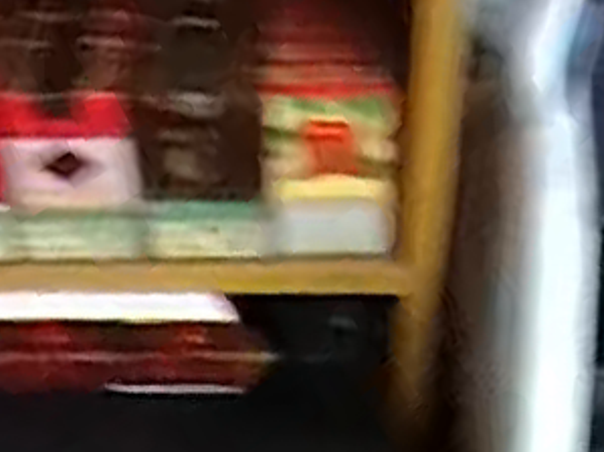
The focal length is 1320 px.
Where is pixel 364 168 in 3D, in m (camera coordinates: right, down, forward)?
(0.029, -0.027, 0.609)

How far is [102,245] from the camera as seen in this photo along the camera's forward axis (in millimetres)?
627

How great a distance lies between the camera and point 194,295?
0.64m

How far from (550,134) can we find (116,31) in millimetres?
210

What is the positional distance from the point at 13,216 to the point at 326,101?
15.9 cm

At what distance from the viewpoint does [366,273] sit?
25.11 inches

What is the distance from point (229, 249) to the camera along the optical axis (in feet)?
2.05

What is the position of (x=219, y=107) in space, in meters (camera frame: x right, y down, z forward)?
(-0.037, -0.052, 0.584)

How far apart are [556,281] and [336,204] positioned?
0.11 meters

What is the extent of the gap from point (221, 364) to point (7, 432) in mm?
120

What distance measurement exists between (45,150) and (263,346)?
148 millimetres

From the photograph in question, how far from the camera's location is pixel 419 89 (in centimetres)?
56.4

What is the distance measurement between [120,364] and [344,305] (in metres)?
0.11

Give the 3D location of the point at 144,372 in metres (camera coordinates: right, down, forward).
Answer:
(-0.078, 0.073, 0.656)

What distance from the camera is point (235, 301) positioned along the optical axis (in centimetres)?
64.2

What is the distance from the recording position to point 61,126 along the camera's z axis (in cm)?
58.4

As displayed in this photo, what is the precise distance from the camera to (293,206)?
0.62 meters

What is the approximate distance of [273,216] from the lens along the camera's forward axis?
618 mm
